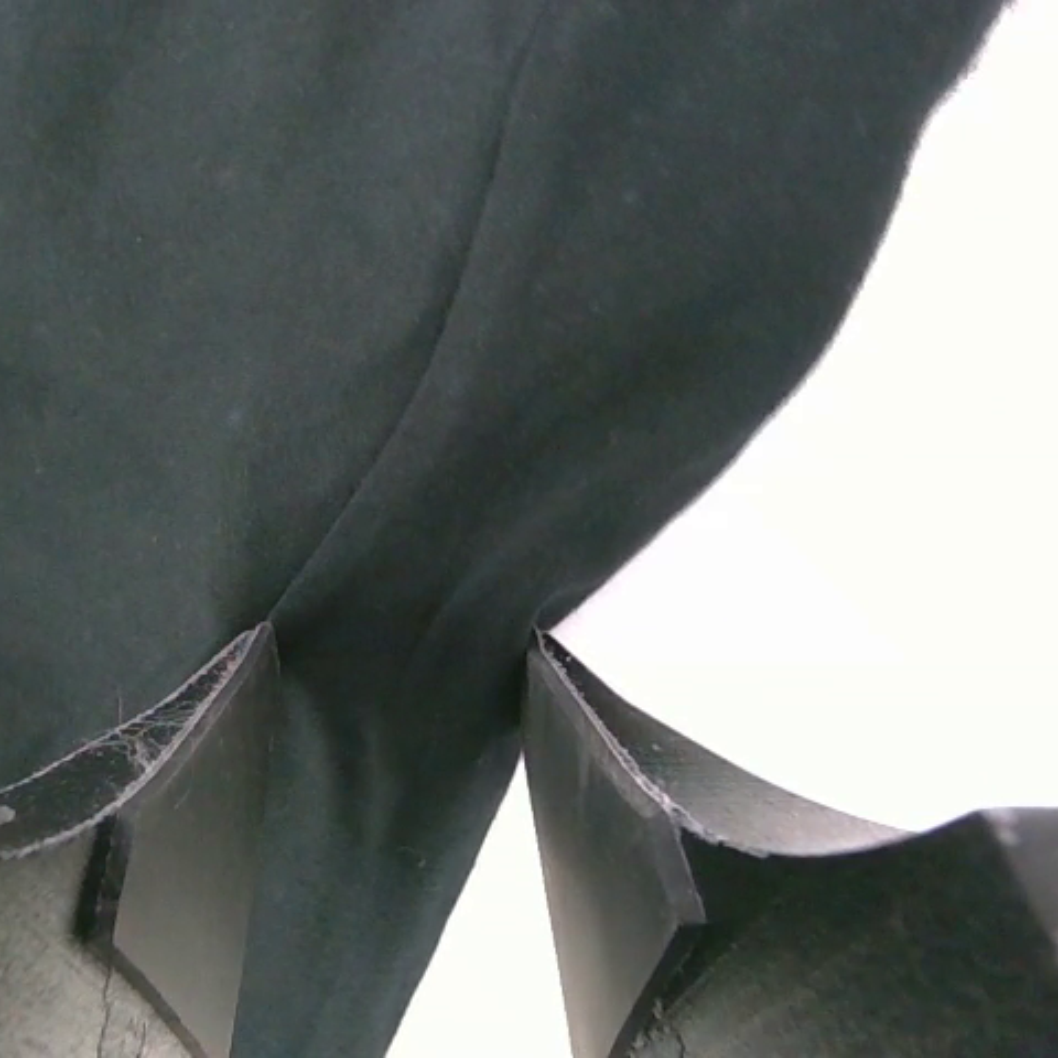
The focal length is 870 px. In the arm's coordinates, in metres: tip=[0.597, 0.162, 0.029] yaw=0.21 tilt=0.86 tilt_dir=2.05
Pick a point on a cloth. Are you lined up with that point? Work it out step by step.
Cloth: at (142, 329)
Where the gripper would land if lowered vertically: (399, 648)
Gap right in the picture ≈ -0.047 m
Gap up in the picture ≈ 0.057 m
Picture right, in the arm's axes = (cos(yaw), sin(yaw)) = (cos(0.21), sin(0.21)) = (0.978, 0.208)
Picture up, in the arm's axes = (-sin(yaw), cos(yaw)) = (-0.208, 0.978)
Move = gap right * picture right + gap up * picture up = -0.047 * (0.978, 0.208) + 0.057 * (-0.208, 0.978) = (-0.058, 0.046) m
Target = tip + move = (0.597, 0.162) + (-0.058, 0.046) = (0.539, 0.208) m
Length of the move = sqrt((-0.058)^2 + 0.046^2) = 0.074 m
Lined up (within 0.02 m)? 0.074 >= 0.02, so no
